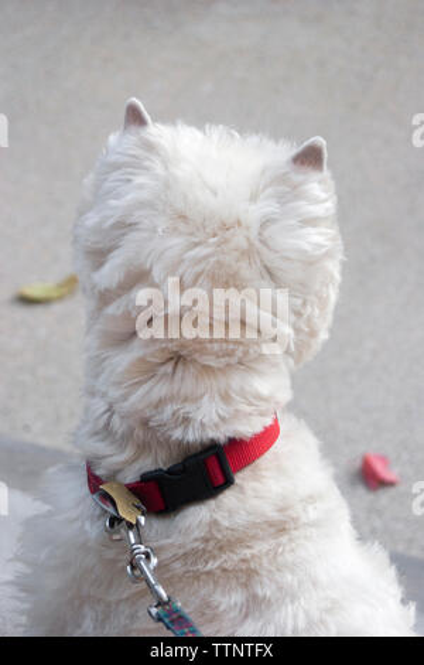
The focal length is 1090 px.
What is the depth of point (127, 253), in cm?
69.1
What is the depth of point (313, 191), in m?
0.71
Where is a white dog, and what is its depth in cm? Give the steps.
Pixel: (208, 401)
Edges: (195, 129), (216, 634)
Apparent span = sqrt((216 - 195)**2 + (634 - 129)**2) = 505 px
Physical span ~ 32.8 cm
Distance from the camera = focal length * physical span / apparent span = 1090 * 32.8 / 505 = 70.8 cm
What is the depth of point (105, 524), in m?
0.72
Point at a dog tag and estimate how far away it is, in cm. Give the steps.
Pixel: (125, 501)
Edges: (106, 483), (137, 517)
Apparent span = sqrt((137 - 106)**2 + (517 - 483)**2) = 46 px
Physical span ~ 2.9 cm
Distance from the camera = focal length * physical span / apparent span = 1090 * 2.9 / 46 = 68.7 cm
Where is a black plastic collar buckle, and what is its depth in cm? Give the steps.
Pixel: (190, 478)
Edges: (142, 481), (229, 466)
Apparent span = sqrt((229 - 142)**2 + (481 - 466)**2) = 88 px
Physical span ~ 5.7 cm
Distance from the camera = focal length * physical span / apparent span = 1090 * 5.7 / 88 = 70.6 cm
